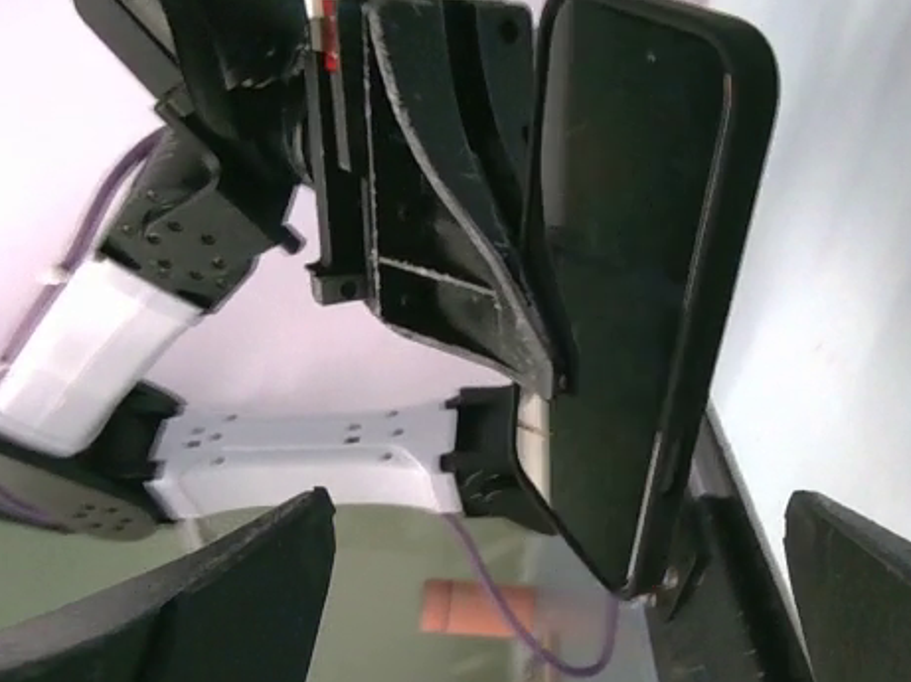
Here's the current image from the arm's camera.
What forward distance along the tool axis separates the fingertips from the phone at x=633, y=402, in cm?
4.0 cm

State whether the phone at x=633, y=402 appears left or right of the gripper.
Right

